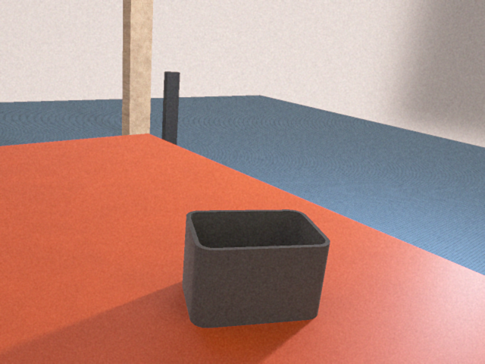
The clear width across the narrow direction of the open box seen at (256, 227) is 8.0 cm.
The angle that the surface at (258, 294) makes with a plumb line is 0°.
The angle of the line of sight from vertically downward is 71°.
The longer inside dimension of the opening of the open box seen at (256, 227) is 12.2 cm.
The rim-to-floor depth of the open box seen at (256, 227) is 7.6 cm.
